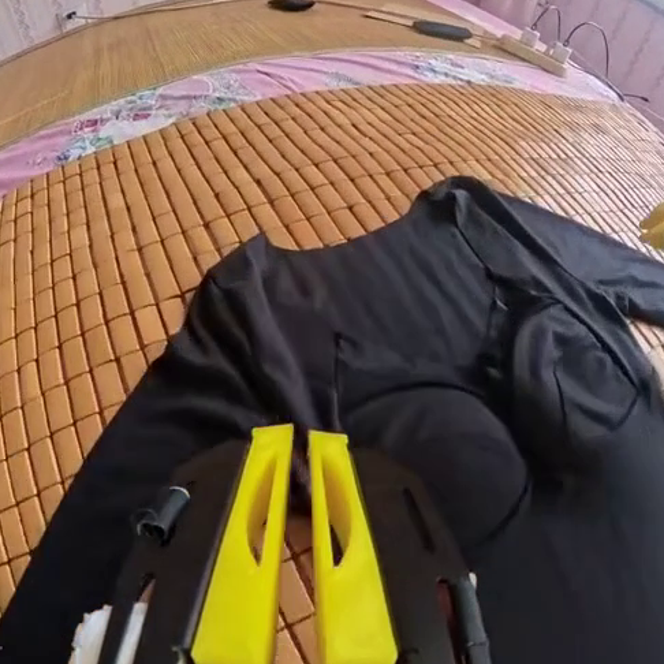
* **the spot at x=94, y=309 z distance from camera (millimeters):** 294
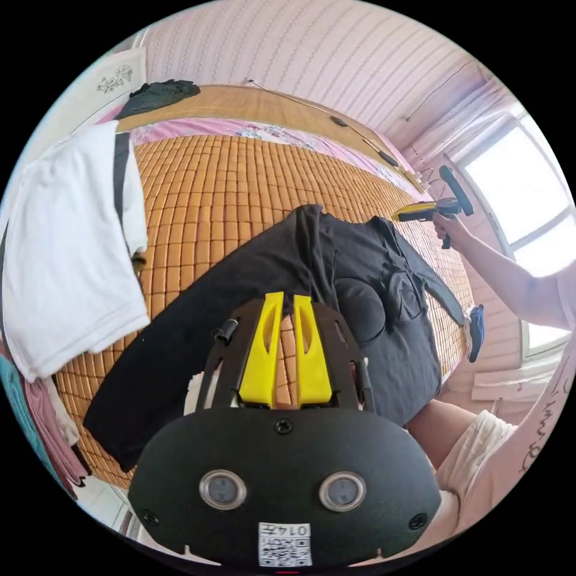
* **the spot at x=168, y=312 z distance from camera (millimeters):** 191
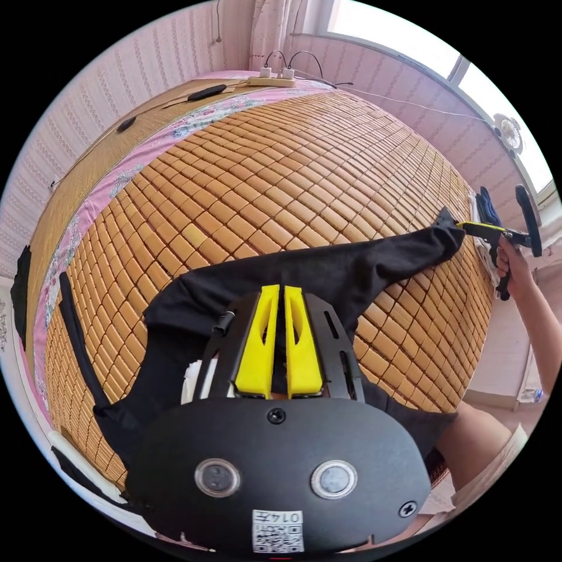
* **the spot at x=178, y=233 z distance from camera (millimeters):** 174
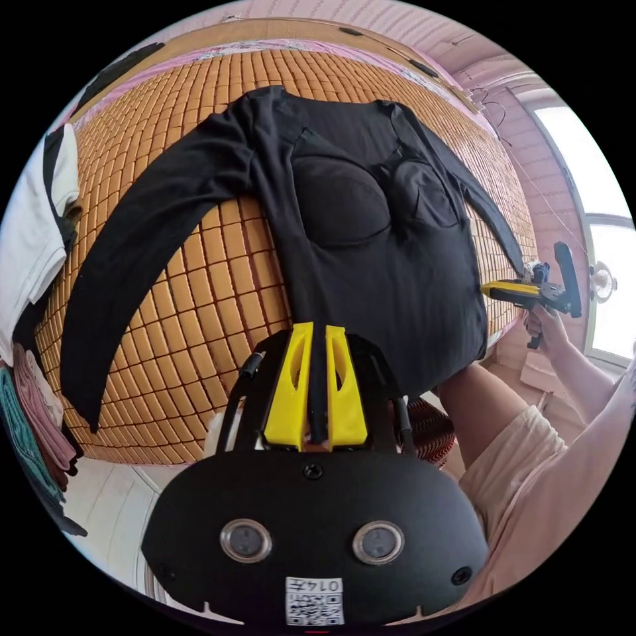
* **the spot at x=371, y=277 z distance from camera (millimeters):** 206
